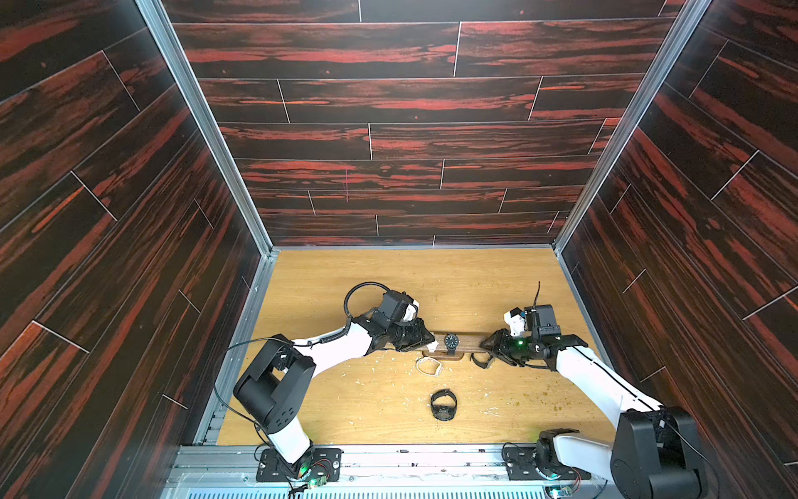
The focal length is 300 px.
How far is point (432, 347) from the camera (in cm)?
85.6
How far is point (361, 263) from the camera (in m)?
1.175
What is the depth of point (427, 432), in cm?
80.5
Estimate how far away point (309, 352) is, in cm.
50.4
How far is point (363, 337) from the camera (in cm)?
62.1
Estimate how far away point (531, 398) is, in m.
0.858
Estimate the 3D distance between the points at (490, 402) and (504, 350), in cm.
18.9
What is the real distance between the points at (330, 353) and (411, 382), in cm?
42.2
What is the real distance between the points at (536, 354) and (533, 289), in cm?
48.6
